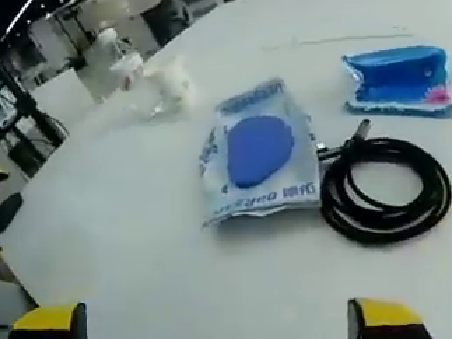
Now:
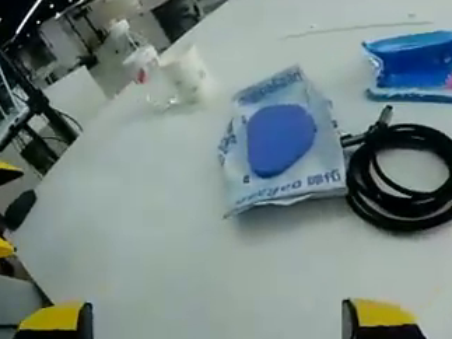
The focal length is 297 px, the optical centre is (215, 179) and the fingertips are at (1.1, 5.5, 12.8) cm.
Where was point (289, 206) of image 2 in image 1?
[265, 217]
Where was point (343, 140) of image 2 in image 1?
[320, 153]
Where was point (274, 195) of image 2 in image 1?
[251, 206]
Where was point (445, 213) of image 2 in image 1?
[419, 225]
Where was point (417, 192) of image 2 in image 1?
[390, 206]
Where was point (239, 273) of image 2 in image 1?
[218, 281]
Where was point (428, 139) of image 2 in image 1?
[404, 153]
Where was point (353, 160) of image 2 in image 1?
[328, 173]
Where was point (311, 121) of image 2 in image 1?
[289, 133]
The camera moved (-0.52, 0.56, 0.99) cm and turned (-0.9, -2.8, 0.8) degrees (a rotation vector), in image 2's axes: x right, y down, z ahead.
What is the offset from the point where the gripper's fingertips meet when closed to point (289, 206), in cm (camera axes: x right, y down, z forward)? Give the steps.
Match in image 1: (265, 217)
Lens distortion: small
With the camera's turn undone = (265, 217) rotated by (0.9, 2.8, -0.8) degrees = (280, 212)
Parallax in x = 280 - 289 = -9 px, too small to triangulate
Depth by eye ≈ 24.5 cm
Right of the camera ≈ 6.3 cm
Down from the camera ≈ 2.3 cm
From the fingertips = (right, down, depth) - fingertips = (6.3, 2.3, 24.5) - (1.1, 5.5, 12.8) = (5.2, -3.2, 11.7) cm
Between the fingers? no
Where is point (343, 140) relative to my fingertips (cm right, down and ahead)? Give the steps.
Match in image 1: (320, 153)
Lens distortion: too large to triangulate
Depth by eye ≈ 24.2 cm
Right of the camera ≈ 11.2 cm
Down from the camera ≈ -3.4 cm
From the fingertips = (right, down, depth) - fingertips = (11.2, -3.4, 24.2) - (1.1, 5.5, 12.8) = (10.1, -8.9, 11.4) cm
Between the fingers? no
